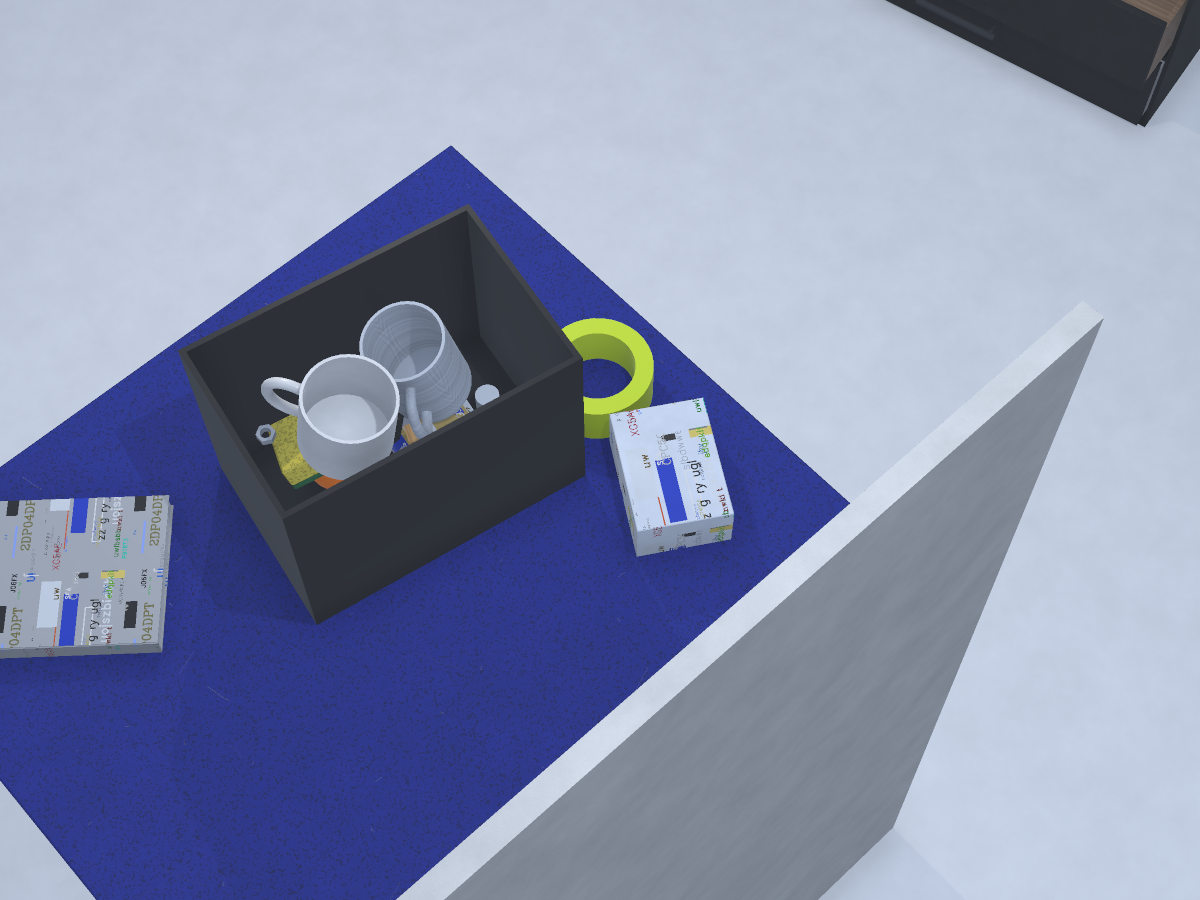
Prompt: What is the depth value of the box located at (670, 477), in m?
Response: Roughly 1.83 m.

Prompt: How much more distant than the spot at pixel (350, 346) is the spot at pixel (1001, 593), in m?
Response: Close to 0.71 m.

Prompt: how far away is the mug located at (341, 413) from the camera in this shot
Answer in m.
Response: That's 1.74 m.

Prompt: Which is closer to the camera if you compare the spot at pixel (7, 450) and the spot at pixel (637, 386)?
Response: Pretty sure it's the spot at pixel (637, 386).

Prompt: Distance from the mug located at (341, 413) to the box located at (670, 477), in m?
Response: approx 0.32 m

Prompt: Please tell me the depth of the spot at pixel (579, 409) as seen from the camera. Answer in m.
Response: Its depth is about 1.77 m.

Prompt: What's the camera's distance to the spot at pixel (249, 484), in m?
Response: Looks like 1.73 m.

